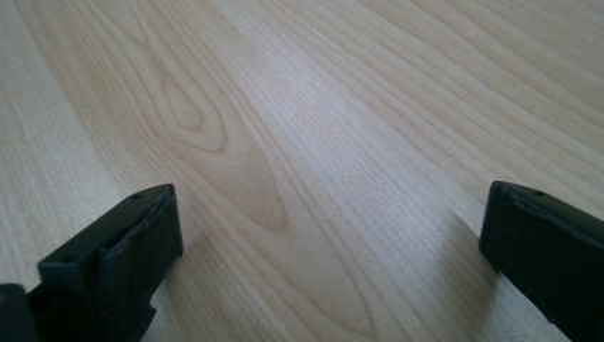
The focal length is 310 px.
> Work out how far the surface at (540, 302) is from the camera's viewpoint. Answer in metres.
0.067 m from the camera.
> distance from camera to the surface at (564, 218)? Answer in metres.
Its depth is about 0.062 m.
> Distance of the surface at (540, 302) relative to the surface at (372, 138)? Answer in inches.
~2.6 in
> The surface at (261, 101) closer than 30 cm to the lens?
yep
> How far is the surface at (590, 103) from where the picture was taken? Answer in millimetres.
Somewhere near 120 mm.
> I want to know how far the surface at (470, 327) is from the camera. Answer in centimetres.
8.5 cm or so.
